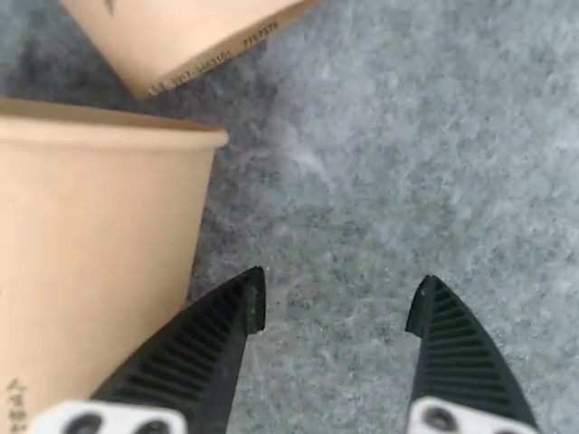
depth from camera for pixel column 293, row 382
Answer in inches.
5.7 in
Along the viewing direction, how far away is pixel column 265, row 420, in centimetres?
14.4 cm
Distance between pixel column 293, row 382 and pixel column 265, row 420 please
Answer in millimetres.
17 mm
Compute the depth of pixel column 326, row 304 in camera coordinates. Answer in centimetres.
14.1 cm
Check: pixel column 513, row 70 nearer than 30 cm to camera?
yes
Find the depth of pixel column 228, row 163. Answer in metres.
0.129 m
